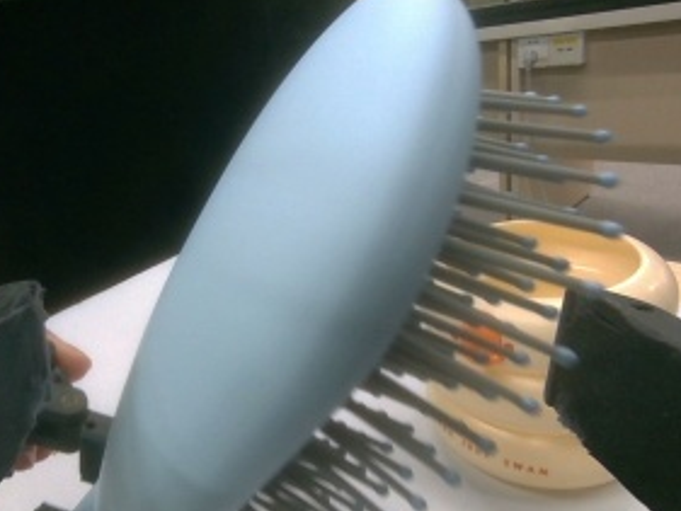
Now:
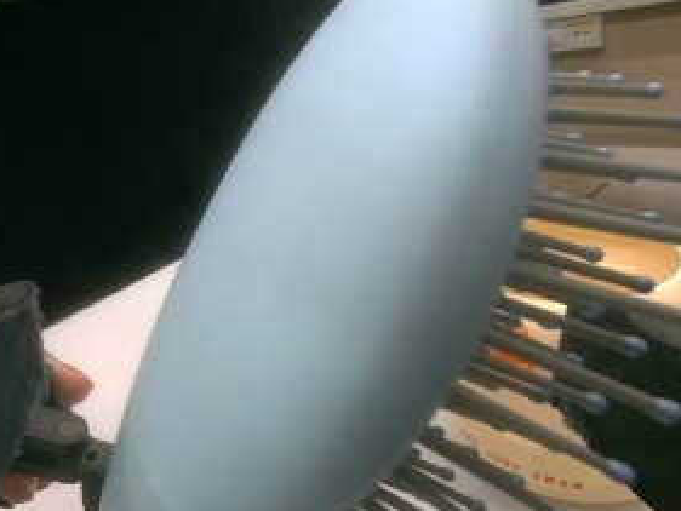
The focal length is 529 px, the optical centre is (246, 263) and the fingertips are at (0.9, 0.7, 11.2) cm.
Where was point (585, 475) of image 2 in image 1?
[551, 462]
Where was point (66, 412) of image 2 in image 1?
[67, 386]
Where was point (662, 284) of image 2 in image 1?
[620, 283]
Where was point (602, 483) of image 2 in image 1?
[568, 469]
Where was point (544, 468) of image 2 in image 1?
[512, 455]
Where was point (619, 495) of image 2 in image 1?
[582, 481]
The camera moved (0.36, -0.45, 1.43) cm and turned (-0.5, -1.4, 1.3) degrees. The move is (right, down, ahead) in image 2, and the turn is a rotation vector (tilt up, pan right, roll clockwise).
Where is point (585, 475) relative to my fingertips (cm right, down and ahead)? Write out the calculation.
Match in image 1: (551, 462)
Lens distortion: small
Corrected for the turn = (551, 462) rotated by (0.5, 1.4, -1.3) degrees = (572, 452)
Parallax in y = 452 − 475 = -23 px
Pixels from centre = 452 − 263 = 189 px
Depth = (focal length × move down − pixels from centre × move ahead) / parallax = (529 × (-0.45) − 189 × 1.43) / (-23) = (-238.05 − 270.27) / (-23) = -508.32 / (-23) = 22.1 cm
Right of the camera ≈ 14.3 cm
Down from the camera ≈ 9.0 cm
Offset = (right, down, depth) − fingertips = (14.3, 9.0, 22.1) − (0.9, 0.7, 11.2) = (13.4, 8.3, 10.9) cm
Between the fingers? no
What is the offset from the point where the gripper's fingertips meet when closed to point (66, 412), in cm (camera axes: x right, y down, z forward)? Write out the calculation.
Match in image 1: (67, 386)
Lens distortion: small
Corrected for the turn = (67, 386) rotated by (0.5, 1.4, -1.3) degrees = (84, 384)
Parallax in y = 384 − 412 = -28 px
Pixels from centre = 384 − 263 = 121 px
Depth = (focal length × move down − pixels from centre × move ahead) / parallax = (529 × (-0.45) − 121 × 1.43) / (-28) = (-238.05 − 173.03) / (-28) = -411.08 / (-28) = 14.7 cm
Right of the camera = (x − centre x) × depth / focal length = (66 − 246) × 14.7 / 529 = -5.0 cm
Down from the camera = (y − centre y) × depth / focal length = (412 − 263) × 14.7 / 529 = 4.1 cm
Offset = (right, down, depth) − fingertips = (-5.0, 4.1, 14.7) − (0.9, 0.7, 11.2) = (-5.9, 3.4, 3.5) cm
Between the fingers? no
